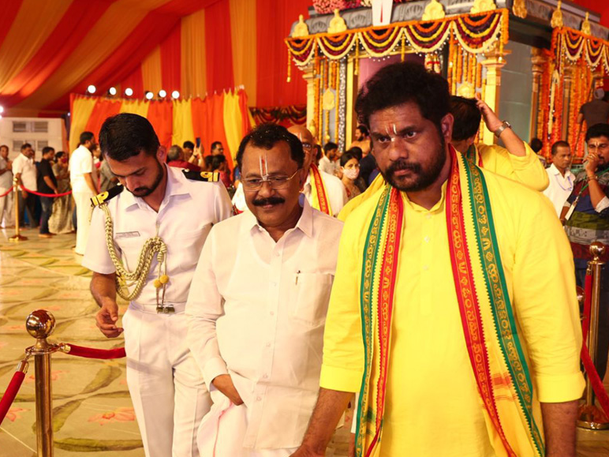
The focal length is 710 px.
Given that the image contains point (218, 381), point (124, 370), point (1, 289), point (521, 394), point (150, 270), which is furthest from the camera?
point (1, 289)

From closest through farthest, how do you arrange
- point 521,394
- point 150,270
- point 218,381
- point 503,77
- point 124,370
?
point 521,394 < point 218,381 < point 150,270 < point 124,370 < point 503,77

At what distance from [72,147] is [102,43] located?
4.65 m

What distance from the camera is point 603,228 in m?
4.50

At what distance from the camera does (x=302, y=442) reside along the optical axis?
1.95 metres

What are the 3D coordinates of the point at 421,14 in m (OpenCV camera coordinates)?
(1.77, -3.23, 10.87)

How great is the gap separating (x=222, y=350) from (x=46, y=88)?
19351 mm

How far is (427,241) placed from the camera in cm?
173

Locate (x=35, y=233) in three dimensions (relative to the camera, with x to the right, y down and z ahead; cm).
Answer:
(-491, 9, 1290)

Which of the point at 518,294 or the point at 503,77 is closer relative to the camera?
the point at 518,294

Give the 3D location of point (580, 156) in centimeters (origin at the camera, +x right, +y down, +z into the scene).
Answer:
(461, -120, 1207)

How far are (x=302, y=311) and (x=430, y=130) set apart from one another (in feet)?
2.33

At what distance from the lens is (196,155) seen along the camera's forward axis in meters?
12.9

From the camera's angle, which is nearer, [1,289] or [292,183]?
[292,183]

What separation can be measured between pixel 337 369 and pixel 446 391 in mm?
301

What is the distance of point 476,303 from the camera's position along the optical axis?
1.63 meters

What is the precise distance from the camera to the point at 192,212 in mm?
2825

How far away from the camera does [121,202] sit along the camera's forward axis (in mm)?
2874

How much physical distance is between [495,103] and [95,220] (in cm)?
878

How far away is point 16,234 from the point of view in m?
11.9

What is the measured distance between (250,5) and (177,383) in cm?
1753

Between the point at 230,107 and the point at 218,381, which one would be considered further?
the point at 230,107

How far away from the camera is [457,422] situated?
168 centimetres
